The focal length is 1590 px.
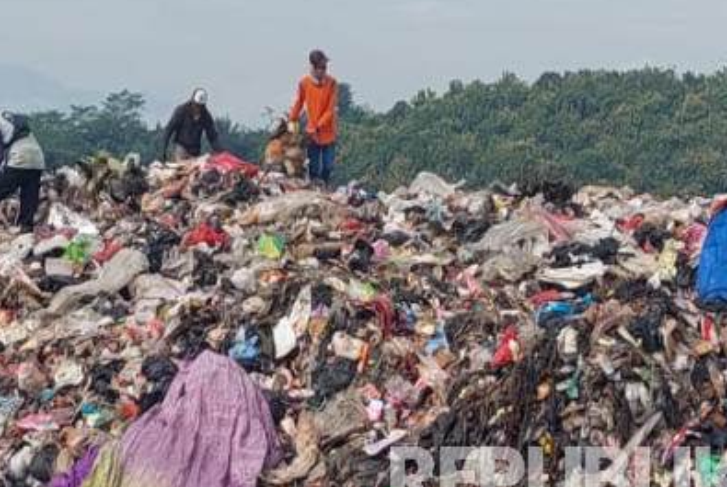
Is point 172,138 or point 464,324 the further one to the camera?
point 172,138

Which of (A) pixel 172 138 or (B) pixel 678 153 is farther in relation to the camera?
(B) pixel 678 153

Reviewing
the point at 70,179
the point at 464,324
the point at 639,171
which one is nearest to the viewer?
the point at 464,324

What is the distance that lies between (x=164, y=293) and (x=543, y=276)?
2239 mm

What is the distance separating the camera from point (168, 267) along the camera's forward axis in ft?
32.7

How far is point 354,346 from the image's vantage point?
27.2 ft

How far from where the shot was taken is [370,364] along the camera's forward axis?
324 inches

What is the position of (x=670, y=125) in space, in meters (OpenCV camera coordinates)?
(5.66, -2.17, 29.67)

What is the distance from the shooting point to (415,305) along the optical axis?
356 inches

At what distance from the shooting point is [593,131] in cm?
3010

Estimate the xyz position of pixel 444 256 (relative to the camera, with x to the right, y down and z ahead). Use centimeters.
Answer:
(51, 8, 1011)

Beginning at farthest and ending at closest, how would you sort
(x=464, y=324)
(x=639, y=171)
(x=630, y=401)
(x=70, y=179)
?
(x=639, y=171), (x=70, y=179), (x=464, y=324), (x=630, y=401)

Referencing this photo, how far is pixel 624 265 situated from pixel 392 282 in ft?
4.47

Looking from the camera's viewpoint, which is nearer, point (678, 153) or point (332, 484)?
point (332, 484)

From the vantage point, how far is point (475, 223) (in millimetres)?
10806

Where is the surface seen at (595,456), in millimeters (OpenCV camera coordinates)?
(1028, 948, 7142)

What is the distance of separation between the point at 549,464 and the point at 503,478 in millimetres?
226

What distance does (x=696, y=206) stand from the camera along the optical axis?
11208 mm

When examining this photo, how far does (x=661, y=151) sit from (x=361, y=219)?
1896 centimetres

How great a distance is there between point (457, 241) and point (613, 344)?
121 inches

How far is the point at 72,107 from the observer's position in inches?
1566

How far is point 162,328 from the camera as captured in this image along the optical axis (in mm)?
8951

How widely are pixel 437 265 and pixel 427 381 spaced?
6.01 feet
